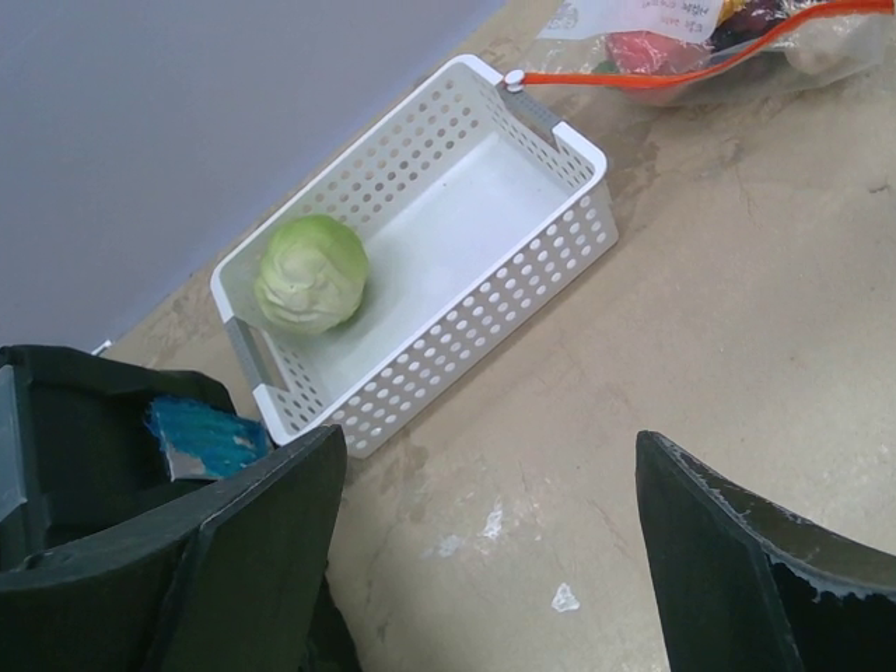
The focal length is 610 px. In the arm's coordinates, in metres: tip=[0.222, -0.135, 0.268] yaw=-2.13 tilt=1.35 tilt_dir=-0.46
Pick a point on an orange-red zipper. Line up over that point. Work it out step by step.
Orange-red zipper: at (636, 83)
Spot straight below the gripper: (677, 567)
Offset right in the image ≈ 0.026 m (as if seen from straight overhead; perspective puts the point's pixel left of the landing spot)
Offset up in the image ≈ 0.302 m
Image right, in the arm's axes = (cos(yaw), sin(yaw)) = (cos(-2.13), sin(-2.13)) = (-0.531, -0.848)
Image up, in the arm's axes = (-sin(yaw), cos(yaw)) = (0.848, -0.531)
Move = offset right × image right + offset up × image up = 0.026 × (-0.531, -0.848) + 0.302 × (0.848, -0.531) = (0.242, -0.182) m
New position = tip + move = (0.222, -0.135) + (0.242, -0.182) = (0.464, -0.317) m
Distance to move = √(0.242² + (-0.182)²) = 0.303 m
Lined up to begin with (within 0.02 m)? 0.303 ≥ 0.02, so no
